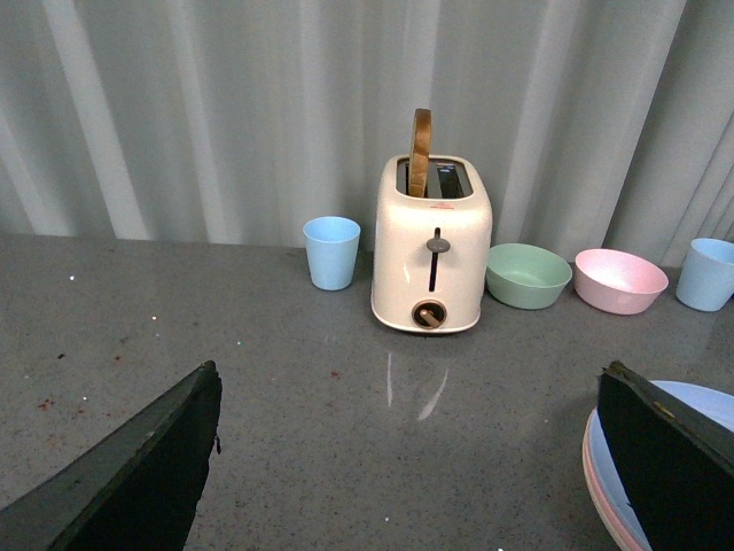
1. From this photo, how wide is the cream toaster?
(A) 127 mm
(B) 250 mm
(A) 127 mm
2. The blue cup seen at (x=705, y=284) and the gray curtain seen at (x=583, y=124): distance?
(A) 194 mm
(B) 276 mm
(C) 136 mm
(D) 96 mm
(B) 276 mm
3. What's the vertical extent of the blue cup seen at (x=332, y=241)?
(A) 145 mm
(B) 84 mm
(B) 84 mm
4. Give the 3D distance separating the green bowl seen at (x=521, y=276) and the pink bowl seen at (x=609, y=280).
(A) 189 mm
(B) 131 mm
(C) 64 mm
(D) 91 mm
(B) 131 mm
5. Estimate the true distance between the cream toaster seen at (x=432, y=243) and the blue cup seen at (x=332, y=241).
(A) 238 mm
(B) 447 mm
(A) 238 mm
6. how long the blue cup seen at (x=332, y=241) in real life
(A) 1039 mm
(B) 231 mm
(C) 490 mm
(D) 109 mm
(D) 109 mm
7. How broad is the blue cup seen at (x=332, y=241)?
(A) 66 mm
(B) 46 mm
(A) 66 mm
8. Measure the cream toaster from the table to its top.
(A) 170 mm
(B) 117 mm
(A) 170 mm
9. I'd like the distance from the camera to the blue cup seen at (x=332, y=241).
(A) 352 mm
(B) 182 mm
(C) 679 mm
(C) 679 mm
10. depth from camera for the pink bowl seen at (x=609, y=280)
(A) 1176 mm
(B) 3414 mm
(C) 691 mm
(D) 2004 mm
(C) 691 mm
